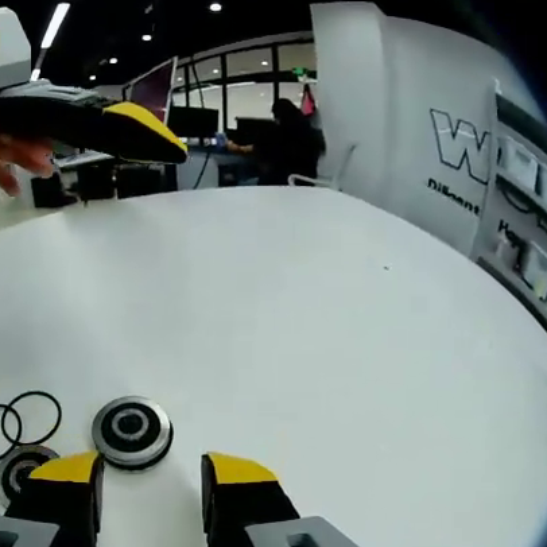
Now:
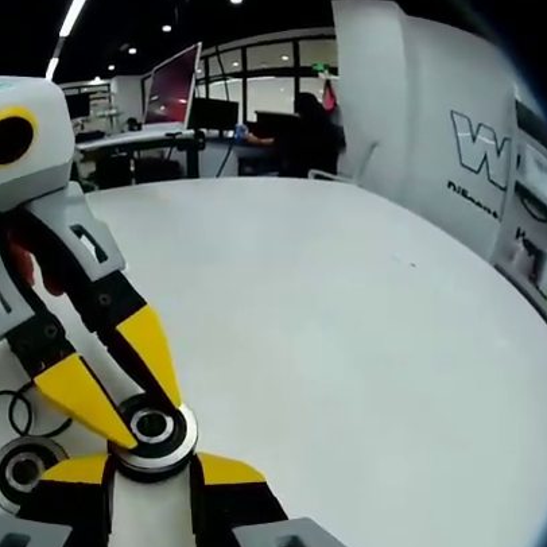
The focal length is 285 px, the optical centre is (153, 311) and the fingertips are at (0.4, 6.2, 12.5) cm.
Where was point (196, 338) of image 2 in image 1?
[175, 344]
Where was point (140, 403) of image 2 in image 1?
[123, 404]
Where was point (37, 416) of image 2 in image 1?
[26, 425]
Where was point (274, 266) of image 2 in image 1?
[249, 276]
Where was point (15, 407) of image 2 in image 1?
[6, 419]
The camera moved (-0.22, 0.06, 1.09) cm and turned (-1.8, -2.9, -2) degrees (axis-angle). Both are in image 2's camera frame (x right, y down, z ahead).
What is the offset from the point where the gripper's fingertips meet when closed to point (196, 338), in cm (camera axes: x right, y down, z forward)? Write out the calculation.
In image 1: (175, 344)
Lens distortion: small
With the camera's turn undone = (175, 344) rotated by (1.8, 2.9, 2) degrees = (188, 336)
Parallax in x = 188 - 196 = -8 px, too small to triangulate
Estimated depth ≈ 19.1 cm
Right of the camera = (x - centre x) × depth / focal length = (196 - 153) × 19.1 / 285 = 2.9 cm
Down from the camera = (y - centre y) × depth / focal length = (338 - 311) × 19.1 / 285 = 1.8 cm
From the fingertips = (right, down, depth) - fingertips = (2.9, 1.8, 19.1) - (0.4, 6.2, 12.5) = (2.5, -4.4, 6.6) cm
Between the fingers? no
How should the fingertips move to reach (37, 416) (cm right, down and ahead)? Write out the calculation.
In image 1: (26, 425)
Lens distortion: too large to triangulate
Estimated depth ≈ 14.7 cm
Right of the camera ≈ -6.7 cm
Down from the camera ≈ 6.1 cm
From the fingertips = (right, down, depth) - fingertips = (-6.7, 6.1, 14.7) - (0.4, 6.2, 12.5) = (-7.1, -0.1, 2.2) cm
Between the fingers? no
